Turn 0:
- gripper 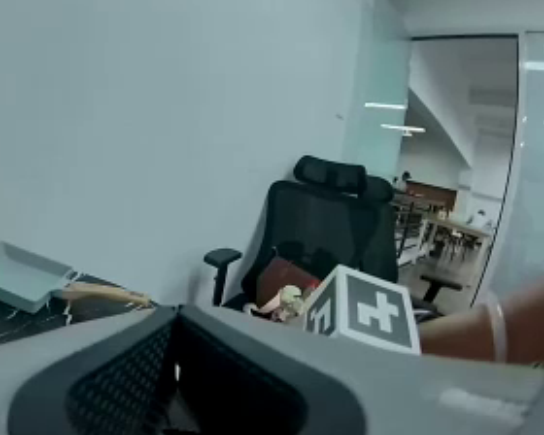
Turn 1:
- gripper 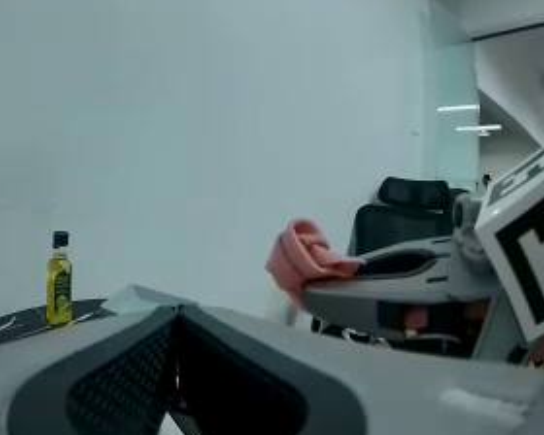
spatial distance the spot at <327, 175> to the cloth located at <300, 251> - 1.24 m
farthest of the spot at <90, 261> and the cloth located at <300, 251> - the spot at <90, 261>
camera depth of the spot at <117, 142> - 0.84 m
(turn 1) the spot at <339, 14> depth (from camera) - 1.34 m
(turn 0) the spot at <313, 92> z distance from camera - 1.58 m
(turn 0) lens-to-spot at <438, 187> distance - 4.63 m
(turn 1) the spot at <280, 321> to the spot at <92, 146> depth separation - 0.63 m
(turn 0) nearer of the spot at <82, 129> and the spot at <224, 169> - the spot at <82, 129>
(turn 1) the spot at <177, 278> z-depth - 1.06 m
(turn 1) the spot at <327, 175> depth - 1.42 m
